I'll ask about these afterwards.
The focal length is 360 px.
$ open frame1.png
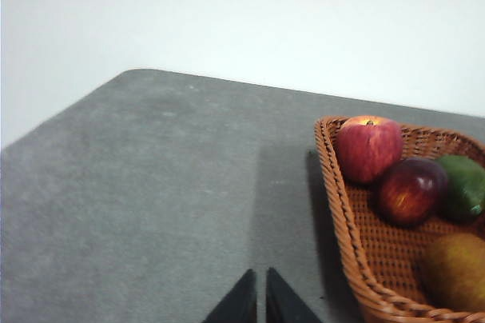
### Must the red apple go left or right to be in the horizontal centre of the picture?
left

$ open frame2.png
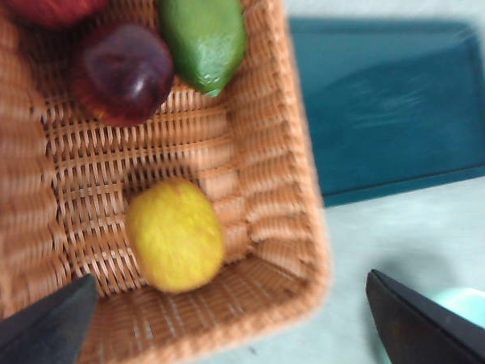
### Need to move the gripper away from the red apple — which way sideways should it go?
right

